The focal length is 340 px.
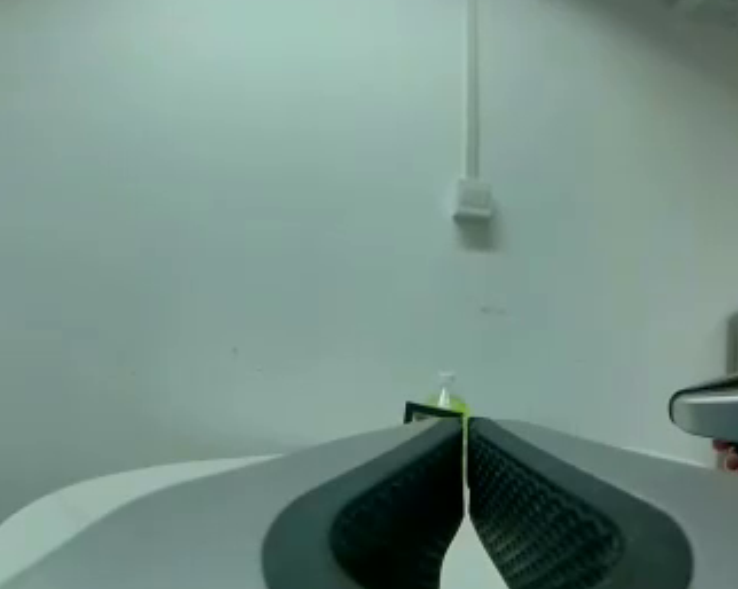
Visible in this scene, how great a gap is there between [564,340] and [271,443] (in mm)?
762

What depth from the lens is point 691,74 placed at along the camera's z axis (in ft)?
2.73

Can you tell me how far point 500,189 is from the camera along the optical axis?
0.81 meters

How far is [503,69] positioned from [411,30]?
0.29m

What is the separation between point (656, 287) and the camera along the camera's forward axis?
2.703ft

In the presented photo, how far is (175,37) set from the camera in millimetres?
784

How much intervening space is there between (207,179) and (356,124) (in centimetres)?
37.7

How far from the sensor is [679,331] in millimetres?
827

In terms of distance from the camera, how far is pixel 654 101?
0.82 m

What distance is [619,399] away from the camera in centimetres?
82.2

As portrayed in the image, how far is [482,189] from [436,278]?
0.24m

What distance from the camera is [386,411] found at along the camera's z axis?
0.81m

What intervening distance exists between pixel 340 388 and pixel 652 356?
90.0 cm

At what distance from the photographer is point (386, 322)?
0.81m

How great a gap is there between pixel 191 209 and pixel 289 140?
0.28m

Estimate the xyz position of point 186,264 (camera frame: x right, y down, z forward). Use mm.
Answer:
(-419, -60, 791)

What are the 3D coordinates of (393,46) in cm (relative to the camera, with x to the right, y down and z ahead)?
(3.5, -66.2, 80.3)

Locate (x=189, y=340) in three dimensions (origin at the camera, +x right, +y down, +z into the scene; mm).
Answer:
(-410, 108, 792)
